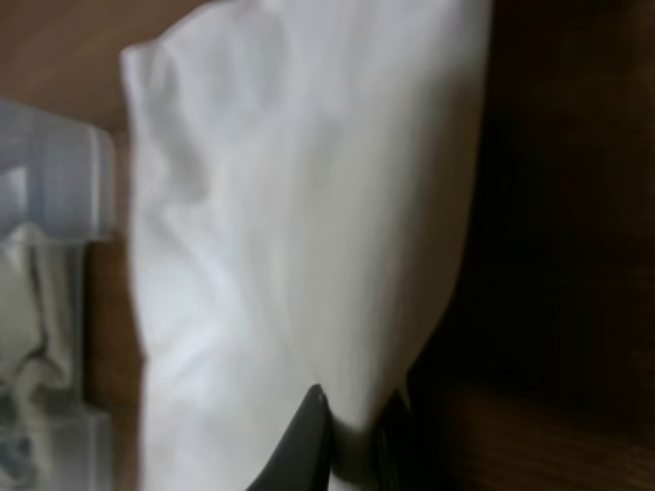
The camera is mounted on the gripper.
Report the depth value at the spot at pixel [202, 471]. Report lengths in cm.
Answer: 20
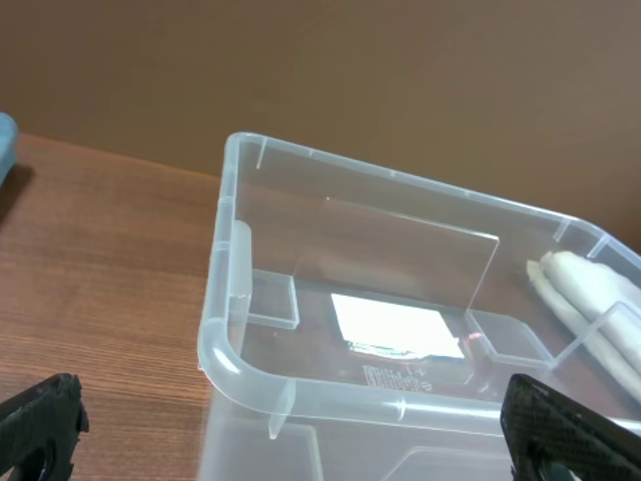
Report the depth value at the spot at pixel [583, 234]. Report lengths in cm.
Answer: 45
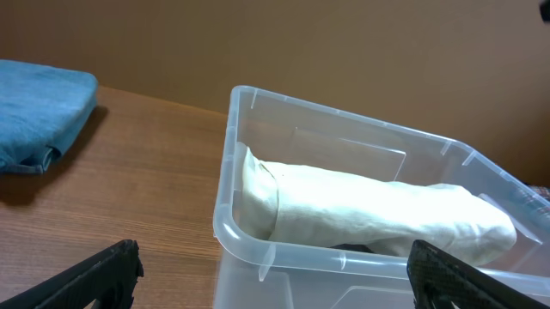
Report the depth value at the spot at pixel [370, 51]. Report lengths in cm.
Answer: 56
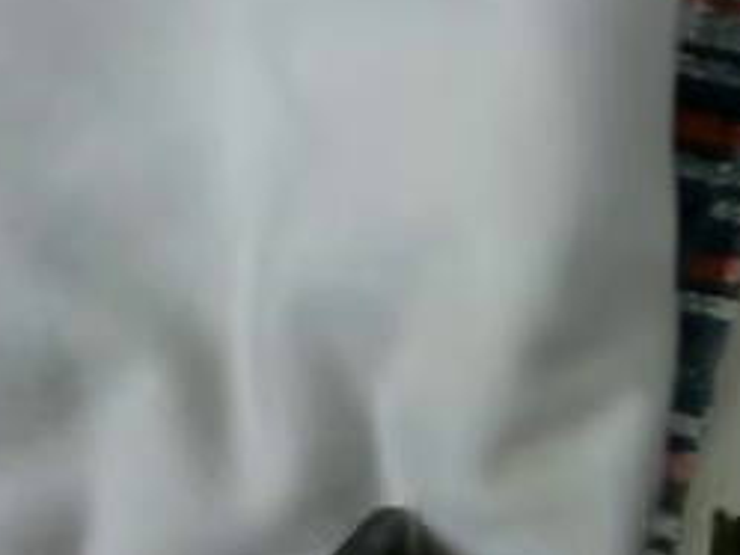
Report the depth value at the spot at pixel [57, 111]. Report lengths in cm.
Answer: 12
